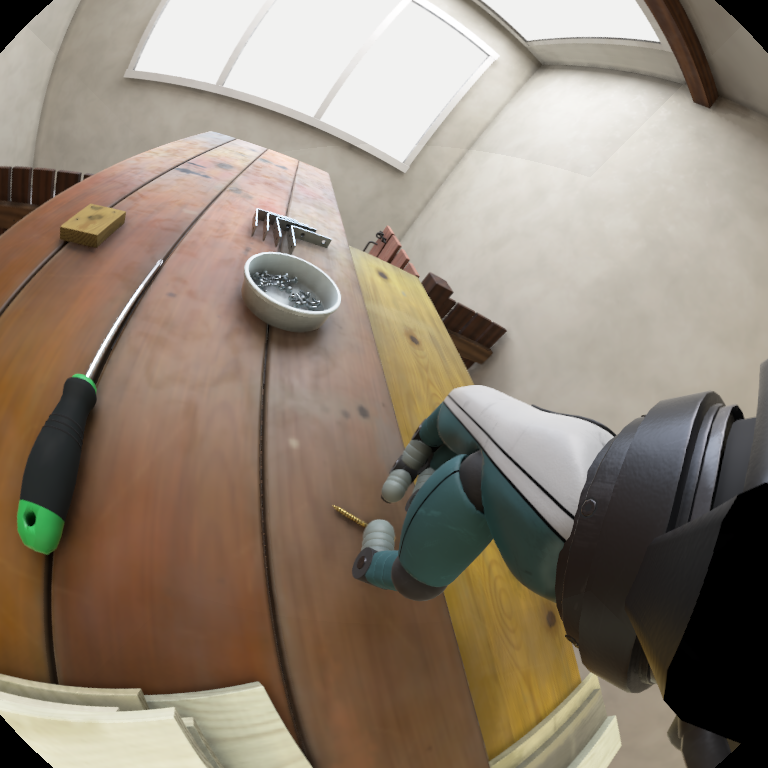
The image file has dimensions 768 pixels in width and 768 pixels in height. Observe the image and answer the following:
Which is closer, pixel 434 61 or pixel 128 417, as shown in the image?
pixel 128 417

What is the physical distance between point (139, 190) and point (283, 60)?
1.984 m

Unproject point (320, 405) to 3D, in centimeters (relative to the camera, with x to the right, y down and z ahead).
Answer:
(-4.6, 1.6, 21.8)

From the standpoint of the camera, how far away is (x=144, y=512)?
0.107 m

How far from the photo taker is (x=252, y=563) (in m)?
0.124

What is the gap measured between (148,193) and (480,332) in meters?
1.253

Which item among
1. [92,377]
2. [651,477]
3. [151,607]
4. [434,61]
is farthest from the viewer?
[434,61]

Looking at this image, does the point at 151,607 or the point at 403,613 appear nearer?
the point at 151,607

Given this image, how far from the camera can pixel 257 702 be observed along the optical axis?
6.9 cm

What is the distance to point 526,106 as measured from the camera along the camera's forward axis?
1.325 metres

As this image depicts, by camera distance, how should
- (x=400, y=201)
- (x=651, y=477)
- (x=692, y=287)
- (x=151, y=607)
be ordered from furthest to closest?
(x=400, y=201) → (x=692, y=287) → (x=151, y=607) → (x=651, y=477)

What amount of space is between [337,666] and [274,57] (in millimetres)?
2471

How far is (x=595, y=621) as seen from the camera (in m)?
0.029

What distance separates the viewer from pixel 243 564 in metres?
0.121

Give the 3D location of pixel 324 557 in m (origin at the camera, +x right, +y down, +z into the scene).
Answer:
(-0.033, 0.095, 0.147)

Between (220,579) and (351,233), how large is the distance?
2.498 m

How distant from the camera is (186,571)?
0.102 meters

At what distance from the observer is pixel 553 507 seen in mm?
52

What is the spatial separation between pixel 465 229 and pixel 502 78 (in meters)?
1.386

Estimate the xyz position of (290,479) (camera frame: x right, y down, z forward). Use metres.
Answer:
(-0.055, 0.056, 0.168)

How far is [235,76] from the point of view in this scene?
1.059 meters

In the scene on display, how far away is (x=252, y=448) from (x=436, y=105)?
2.441 m

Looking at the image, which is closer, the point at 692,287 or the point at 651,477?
the point at 651,477
